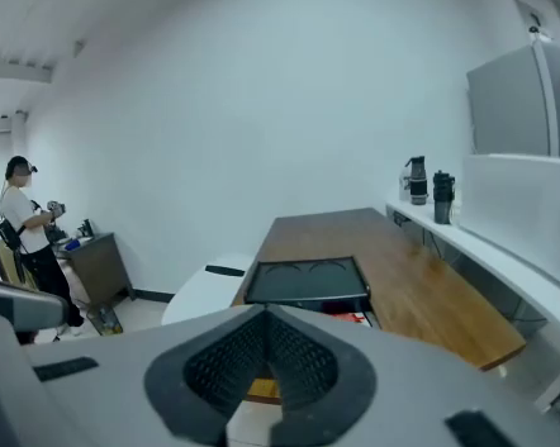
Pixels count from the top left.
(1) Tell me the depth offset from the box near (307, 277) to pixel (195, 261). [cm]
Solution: about 97.4 centimetres
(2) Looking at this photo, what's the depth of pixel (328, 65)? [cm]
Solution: about 87.4 centimetres
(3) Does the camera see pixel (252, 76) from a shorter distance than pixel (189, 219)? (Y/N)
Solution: Y
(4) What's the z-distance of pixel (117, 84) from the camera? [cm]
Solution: about 101.0 centimetres
